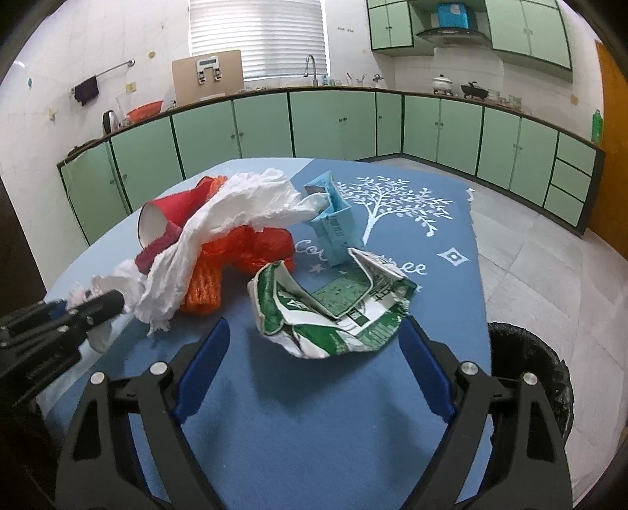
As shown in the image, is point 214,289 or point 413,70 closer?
point 214,289

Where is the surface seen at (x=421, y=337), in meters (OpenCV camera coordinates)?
(0.044, 0.034, 0.089)

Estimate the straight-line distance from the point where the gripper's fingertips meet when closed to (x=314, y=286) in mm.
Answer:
68

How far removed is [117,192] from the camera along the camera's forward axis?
43.09 inches

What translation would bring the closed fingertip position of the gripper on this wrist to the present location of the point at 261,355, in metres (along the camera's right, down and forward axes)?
(-0.036, 0.028, 0.017)

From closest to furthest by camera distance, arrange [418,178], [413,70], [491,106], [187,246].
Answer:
[187,246] < [418,178] < [491,106] < [413,70]

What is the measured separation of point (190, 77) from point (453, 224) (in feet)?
6.219

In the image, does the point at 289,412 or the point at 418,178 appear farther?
the point at 418,178

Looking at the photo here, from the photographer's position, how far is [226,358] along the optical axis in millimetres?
143

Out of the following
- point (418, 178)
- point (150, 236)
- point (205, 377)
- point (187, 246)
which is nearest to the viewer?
point (205, 377)

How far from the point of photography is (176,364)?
71 millimetres

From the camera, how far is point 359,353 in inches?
5.63

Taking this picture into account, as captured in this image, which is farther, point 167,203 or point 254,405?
point 167,203

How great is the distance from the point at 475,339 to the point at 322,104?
6.529 feet

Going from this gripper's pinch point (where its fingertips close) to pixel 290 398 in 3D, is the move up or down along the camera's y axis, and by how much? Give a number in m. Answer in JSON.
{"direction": "down", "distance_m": 0.045}

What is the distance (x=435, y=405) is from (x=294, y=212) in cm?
16.2

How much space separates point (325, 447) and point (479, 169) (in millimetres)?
2351

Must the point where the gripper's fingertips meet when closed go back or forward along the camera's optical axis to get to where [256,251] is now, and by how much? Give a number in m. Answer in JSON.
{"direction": "forward", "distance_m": 0.054}

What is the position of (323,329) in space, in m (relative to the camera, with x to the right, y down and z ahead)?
(0.004, 0.038, 0.121)

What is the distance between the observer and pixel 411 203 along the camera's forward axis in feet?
1.016

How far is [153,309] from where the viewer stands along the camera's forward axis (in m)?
0.133

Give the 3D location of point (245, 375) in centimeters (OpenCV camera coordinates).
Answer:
(-4.4, 7.5, 13.4)

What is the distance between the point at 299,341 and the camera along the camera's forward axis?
10.6 centimetres

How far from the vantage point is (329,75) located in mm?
2000

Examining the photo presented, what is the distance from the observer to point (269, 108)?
1.470 metres

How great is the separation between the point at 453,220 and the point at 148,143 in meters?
1.620

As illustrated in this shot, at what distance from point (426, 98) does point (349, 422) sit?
2595mm
